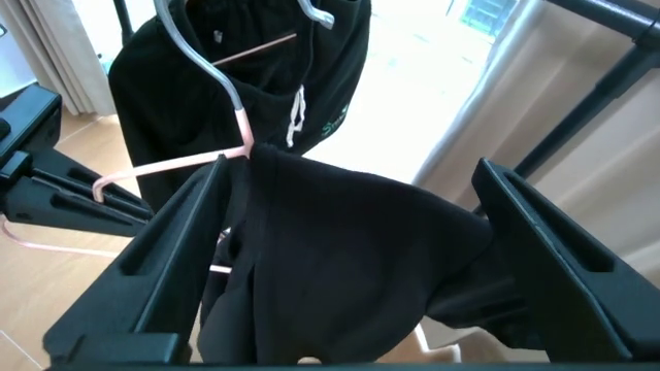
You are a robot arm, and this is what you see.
Q: Depth check: is the spot at <329, 74> in front of the spot at <101, 106> from the camera's point of view? True or false?
A: True
Q: Please tell me the depth of the spot at <508, 63> as seen from the camera.
A: ~20.1 inches
Q: How far from the camera would you say the spot at <629, 247> is?
A: ~23.4 inches
Q: At what distance from the camera does the spot at <141, 37> appear?
A: ~16.3 inches
Q: farther from camera: the spot at <83, 148> than the spot at <524, 132>? True or false?
A: True
Q: For the log: distance between the spot at <141, 37> and the spot at <83, 148>?
A: ~55.0 inches
